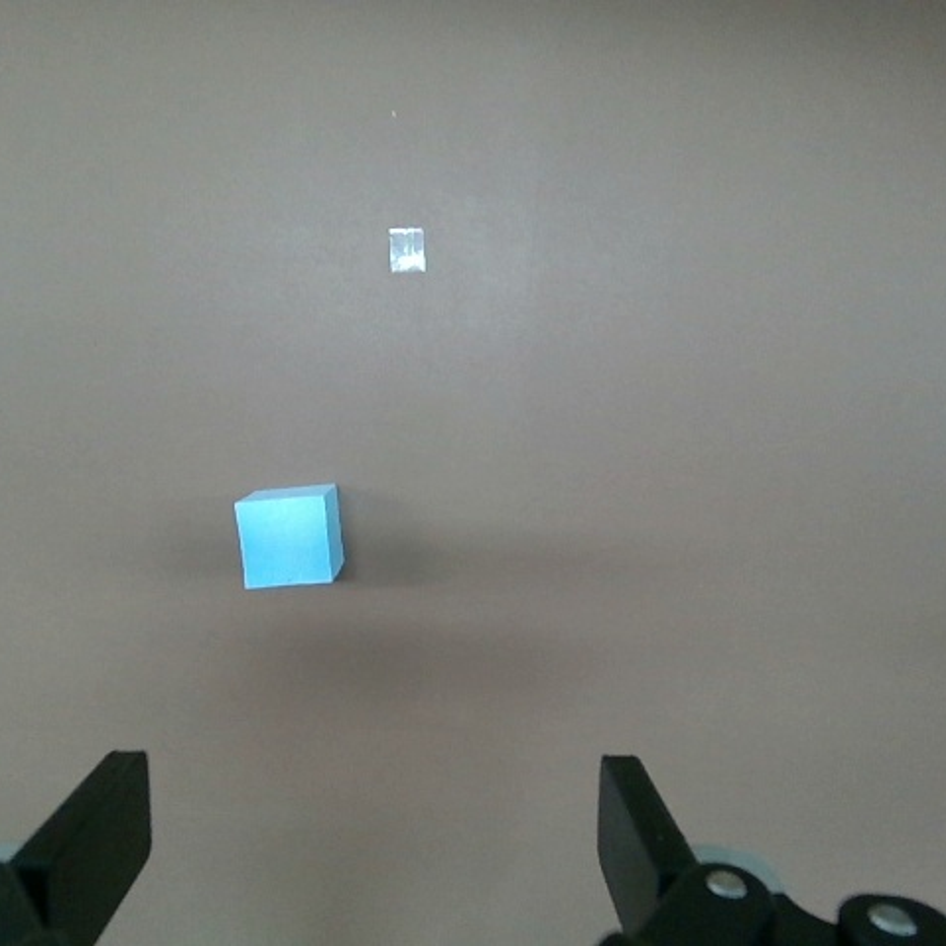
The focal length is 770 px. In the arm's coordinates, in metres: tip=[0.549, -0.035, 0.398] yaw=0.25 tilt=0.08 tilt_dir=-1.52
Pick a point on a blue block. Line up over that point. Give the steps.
Blue block: at (290, 527)
Going straight down, the gripper lands at: (420, 476)
Error right in the picture ~ -0.084 m
Error up in the picture ~ -0.023 m
Picture right, in the arm's axes = (cos(yaw), sin(yaw)) = (cos(0.25), sin(0.25)) = (0.969, 0.247)
Picture up, in the arm's axes = (-sin(yaw), cos(yaw)) = (-0.247, 0.969)
Move = error right * picture right + error up * picture up = -0.084 * (0.969, 0.247) + (-0.023) * (-0.247, 0.969) = (-0.076, -0.043) m
New position = tip + move = (0.549, -0.035) + (-0.076, -0.043) = (0.473, -0.078) m
Distance to move = sqrt((-0.076)**2 + (-0.043)**2) = 0.087 m
Lined up before moving (within 0.02 m)? 0.087 >= 0.02, so no
